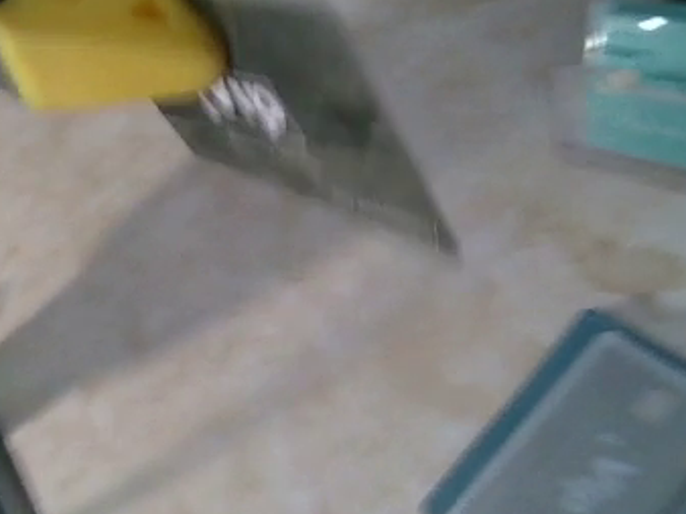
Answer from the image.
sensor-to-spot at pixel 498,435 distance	312 millimeters
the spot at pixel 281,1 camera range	113 millimeters
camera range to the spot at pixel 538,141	376 millimeters
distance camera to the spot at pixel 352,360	364 millimeters
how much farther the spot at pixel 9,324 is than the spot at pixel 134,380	74 millimeters
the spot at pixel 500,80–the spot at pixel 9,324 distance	331 millimeters
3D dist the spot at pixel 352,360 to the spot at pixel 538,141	131 millimeters
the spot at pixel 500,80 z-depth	404 millimeters
